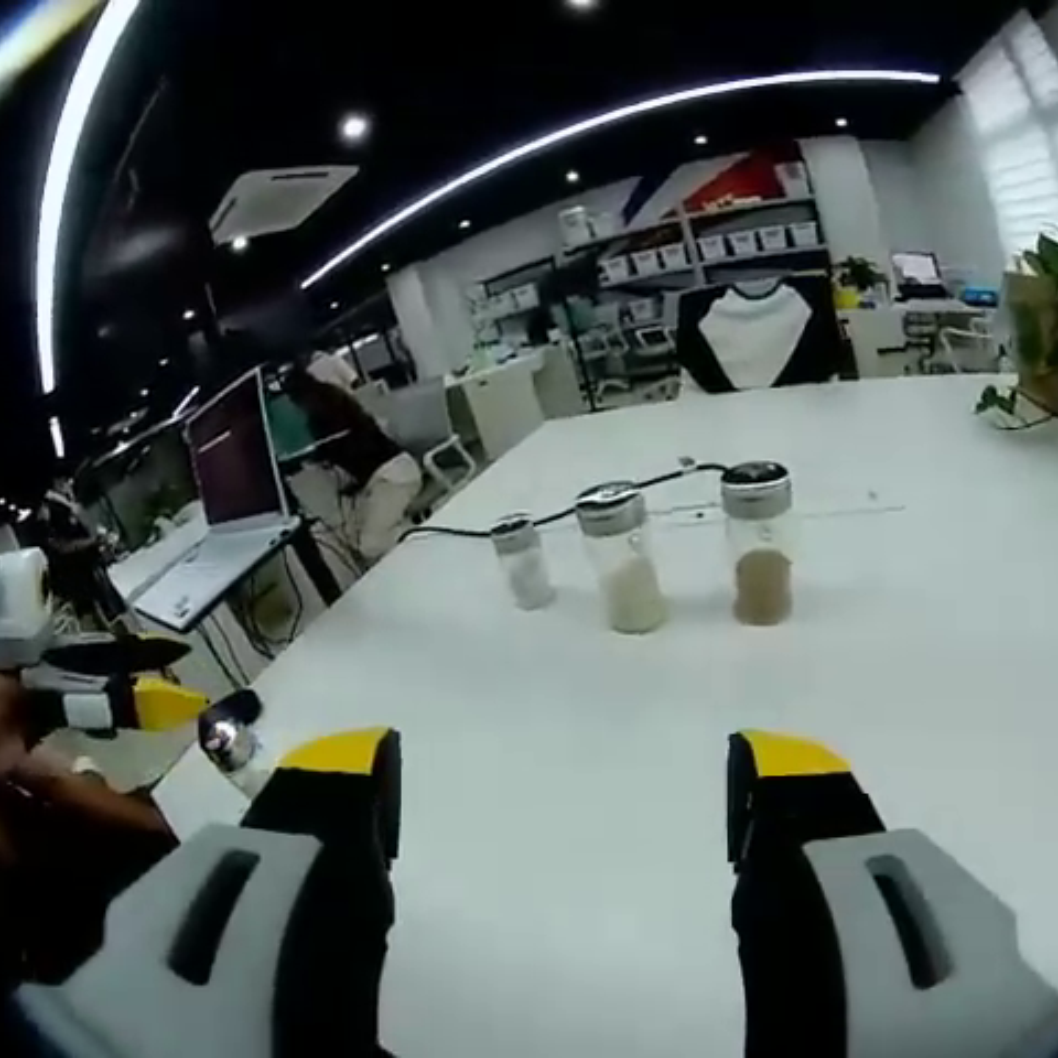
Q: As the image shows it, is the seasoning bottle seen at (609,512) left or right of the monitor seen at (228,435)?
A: right
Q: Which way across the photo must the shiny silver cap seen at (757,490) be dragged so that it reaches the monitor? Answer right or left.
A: left
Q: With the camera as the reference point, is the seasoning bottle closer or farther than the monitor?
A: closer
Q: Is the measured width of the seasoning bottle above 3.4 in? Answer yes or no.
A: no
